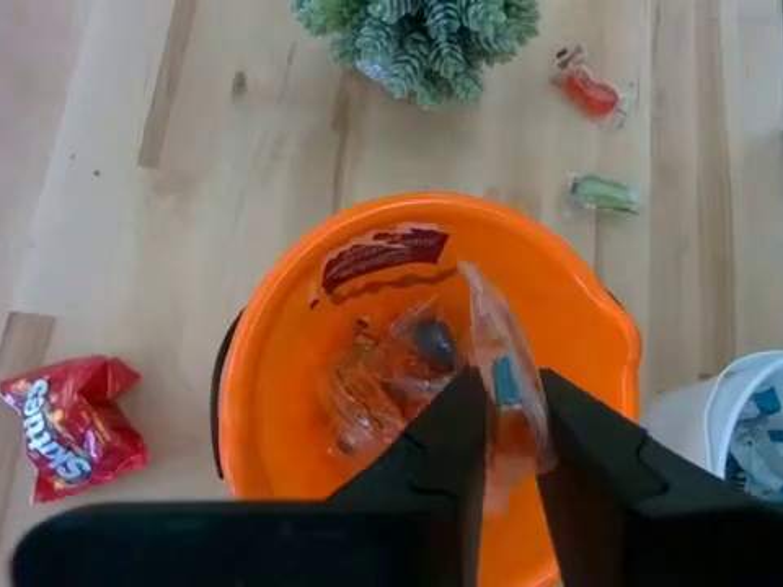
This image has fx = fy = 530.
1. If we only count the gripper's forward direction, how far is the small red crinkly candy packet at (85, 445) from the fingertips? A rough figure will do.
~13 cm
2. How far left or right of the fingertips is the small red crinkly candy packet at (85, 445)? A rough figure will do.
20 cm to the left
